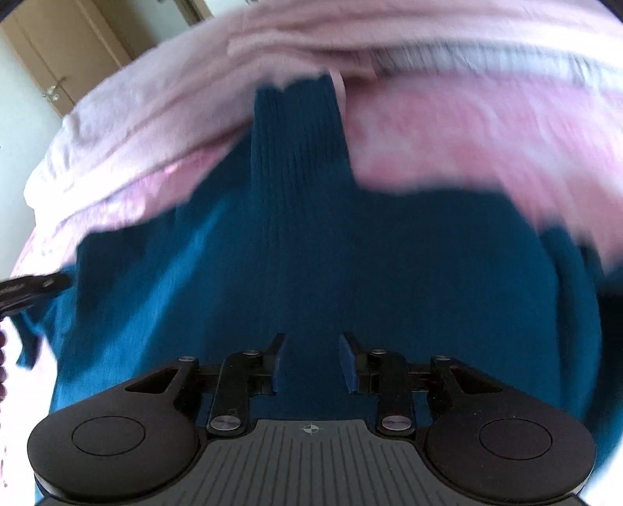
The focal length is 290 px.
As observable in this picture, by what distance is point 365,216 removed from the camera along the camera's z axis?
0.206 metres

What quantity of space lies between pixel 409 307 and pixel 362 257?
0.047 m

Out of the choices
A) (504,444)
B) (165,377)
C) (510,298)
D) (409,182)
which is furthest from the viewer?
(409,182)

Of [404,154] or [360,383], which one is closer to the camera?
[360,383]

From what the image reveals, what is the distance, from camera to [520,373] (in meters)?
0.124

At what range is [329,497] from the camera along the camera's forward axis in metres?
0.038

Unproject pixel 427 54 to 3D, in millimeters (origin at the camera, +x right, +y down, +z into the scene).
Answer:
(139, -265, 260)

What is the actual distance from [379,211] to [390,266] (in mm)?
47

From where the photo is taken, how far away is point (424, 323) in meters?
0.157

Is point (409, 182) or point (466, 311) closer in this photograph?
point (466, 311)

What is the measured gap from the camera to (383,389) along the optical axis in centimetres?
7.2

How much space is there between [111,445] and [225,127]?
14.38 inches

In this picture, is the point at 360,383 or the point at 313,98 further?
the point at 313,98

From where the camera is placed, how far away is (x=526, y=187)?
18.0 cm

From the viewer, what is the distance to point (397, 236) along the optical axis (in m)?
0.192

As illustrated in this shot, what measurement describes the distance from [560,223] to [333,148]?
0.196 metres

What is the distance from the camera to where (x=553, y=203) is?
16.5 cm

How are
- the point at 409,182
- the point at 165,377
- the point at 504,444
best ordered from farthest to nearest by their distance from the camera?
the point at 409,182, the point at 165,377, the point at 504,444

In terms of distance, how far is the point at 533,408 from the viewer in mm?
52

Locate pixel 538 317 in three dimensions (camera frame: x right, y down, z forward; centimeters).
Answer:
(13.5, 2.8, 13.5)

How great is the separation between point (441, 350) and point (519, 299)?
61 millimetres

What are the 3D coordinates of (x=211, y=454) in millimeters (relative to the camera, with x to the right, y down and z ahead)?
(-20, 36, 47)

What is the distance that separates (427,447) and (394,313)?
120 millimetres
